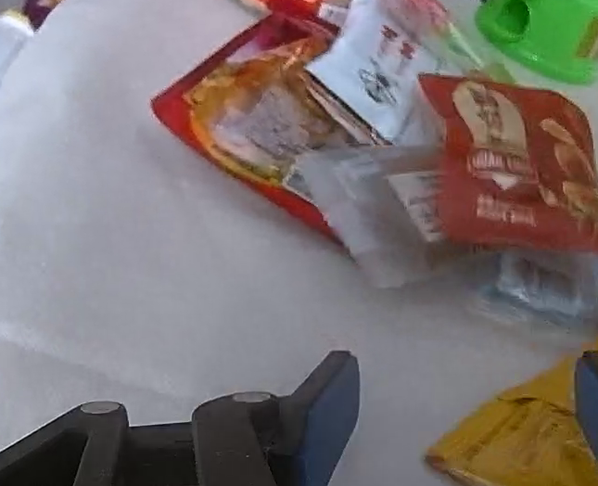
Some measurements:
The distance from the camera to the red packet seen at (x=519, y=169) comes out to 21 cm.
From the lens, the yellow packet seen at (x=556, y=467) is about 17 cm away.
A string stretched from the yellow packet seen at (x=556, y=467) to the white sachet seen at (x=371, y=57) would measure 15 cm.
The camera's distance to the spot at pixel (x=86, y=155) is greater than its distance to the spot at pixel (x=135, y=320) by 4 cm.
